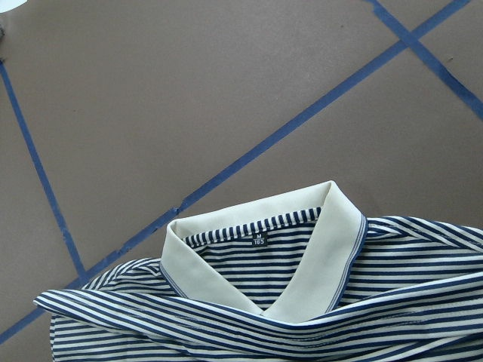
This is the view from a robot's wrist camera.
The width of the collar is 9.9 centimeters.
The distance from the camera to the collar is 26.2 centimeters.
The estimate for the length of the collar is 16.2 centimeters.
